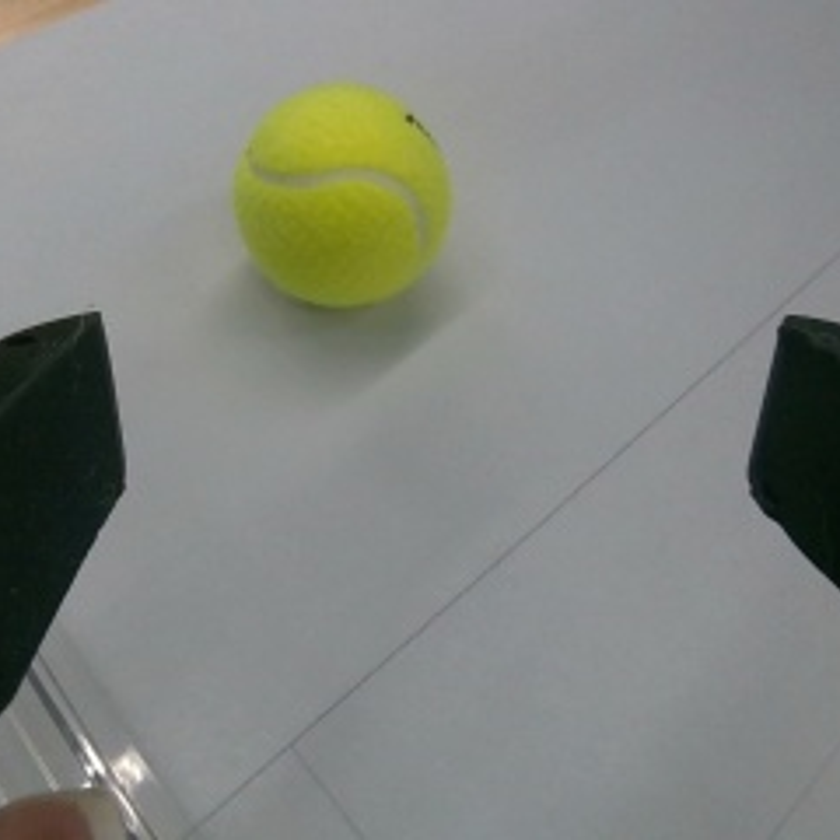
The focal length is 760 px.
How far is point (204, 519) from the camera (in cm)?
21.4
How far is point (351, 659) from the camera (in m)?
0.197
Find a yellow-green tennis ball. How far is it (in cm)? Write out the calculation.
Location: (341, 176)
Endpoints: (265, 119), (418, 273)
Size in the image = √((418 - 265)² + (273 - 119)²) = 217 px
Physical size ≈ 6.1 cm
Depth = focal length × physical size / size in the image = 760 × 6.1 / 217 = 21.4 cm
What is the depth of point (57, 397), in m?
0.083
